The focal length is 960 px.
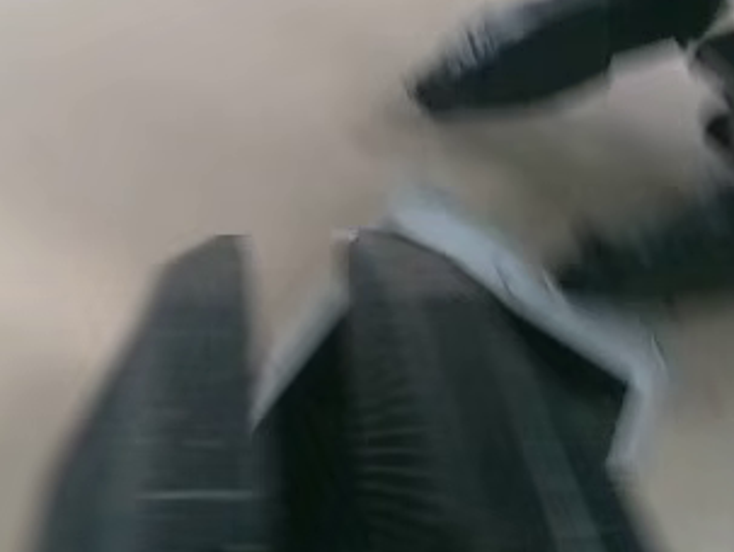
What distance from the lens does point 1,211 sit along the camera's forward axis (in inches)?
5.82

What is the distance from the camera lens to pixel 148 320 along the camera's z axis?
0.080 metres

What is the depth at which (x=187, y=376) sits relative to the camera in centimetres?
7.0

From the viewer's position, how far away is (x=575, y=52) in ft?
0.712

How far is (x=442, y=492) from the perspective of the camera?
0.210 ft

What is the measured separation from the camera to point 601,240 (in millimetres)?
175

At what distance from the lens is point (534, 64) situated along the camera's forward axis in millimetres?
214

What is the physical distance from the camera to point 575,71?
22.0 centimetres

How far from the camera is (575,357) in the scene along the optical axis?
0.166 meters
